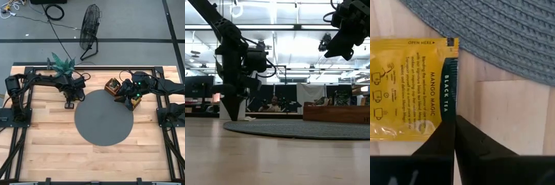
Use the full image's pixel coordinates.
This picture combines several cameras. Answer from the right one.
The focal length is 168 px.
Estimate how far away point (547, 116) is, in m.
0.101
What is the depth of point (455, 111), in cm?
9.9
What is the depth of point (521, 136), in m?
0.105
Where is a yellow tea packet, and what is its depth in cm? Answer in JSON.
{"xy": [384, 88], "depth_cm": 9.5}
